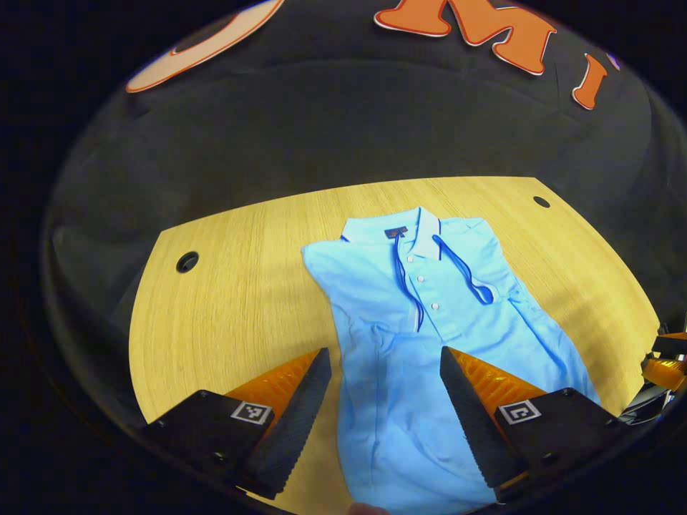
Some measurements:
Can you see whether point (315, 98) or point (379, 433) is farther from the camera?
Answer: I'd go with point (315, 98).
How far off is point (433, 226) from whoever took this picture?
Answer: 36.6 cm.
Estimate the distance between the camera and point (460, 119).
Answer: 33.5 cm or so.
Who is nearer to the camera, point (272, 237) or point (549, 185)?
Answer: Should be point (272, 237).
Depth of point (398, 288) from the viewer?
Answer: 29.3 cm from the camera.
what is distance between point (272, 237) and point (433, 226)
Answer: Straight line: 28.6 cm.
